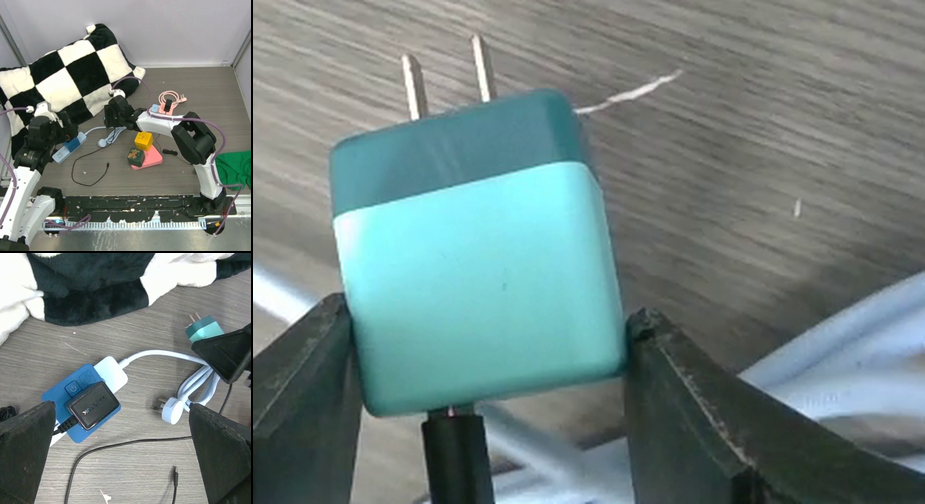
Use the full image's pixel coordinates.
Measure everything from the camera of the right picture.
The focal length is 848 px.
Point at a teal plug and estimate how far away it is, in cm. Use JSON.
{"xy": [478, 262], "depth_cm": 12.5}
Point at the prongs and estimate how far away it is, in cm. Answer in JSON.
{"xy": [484, 73], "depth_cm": 18.3}
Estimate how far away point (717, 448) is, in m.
0.084
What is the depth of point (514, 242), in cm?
12.4
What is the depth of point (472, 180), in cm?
12.6
